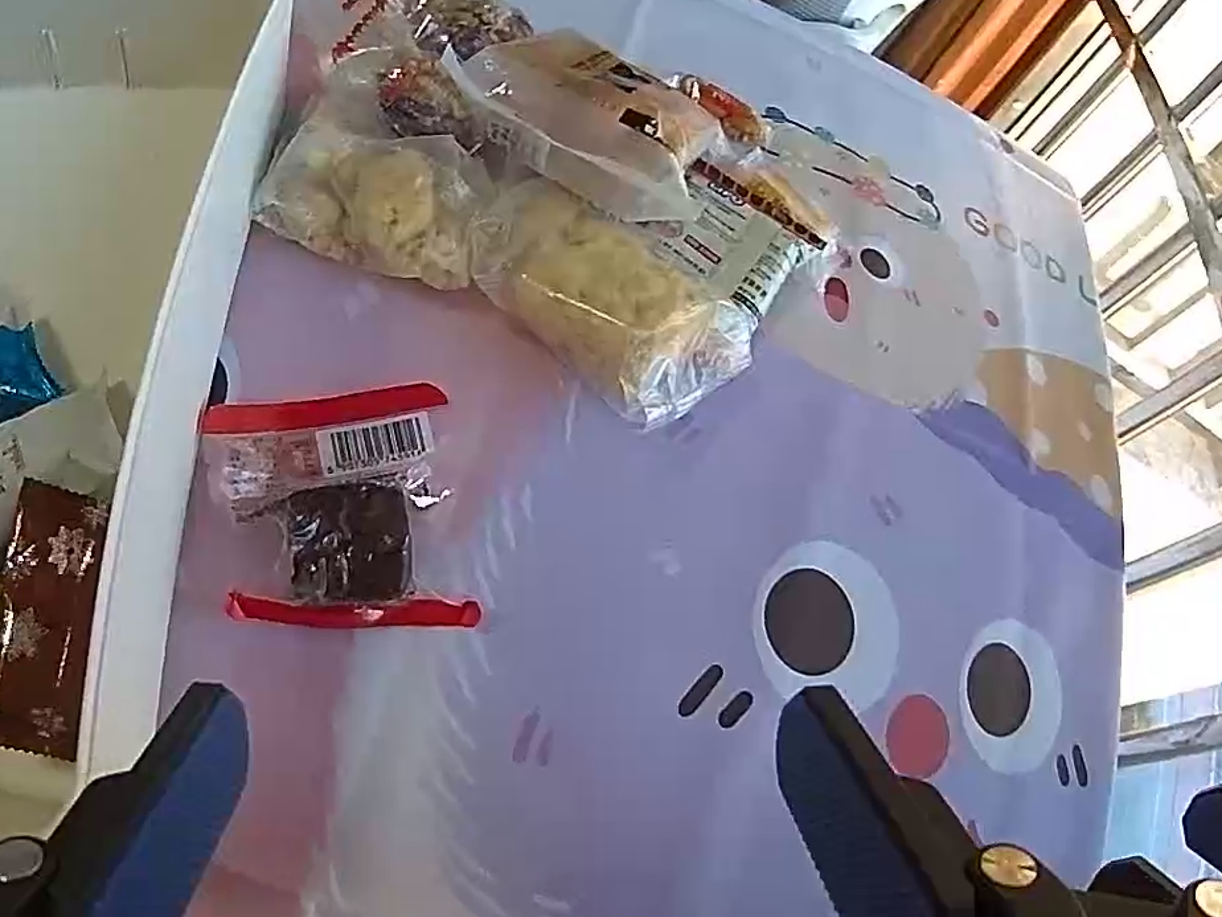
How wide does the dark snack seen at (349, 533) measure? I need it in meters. 0.038
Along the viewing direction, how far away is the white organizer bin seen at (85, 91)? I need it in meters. 0.311
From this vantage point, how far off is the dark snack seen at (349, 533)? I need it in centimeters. 24.8
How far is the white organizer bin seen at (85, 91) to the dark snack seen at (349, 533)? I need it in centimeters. 25.4
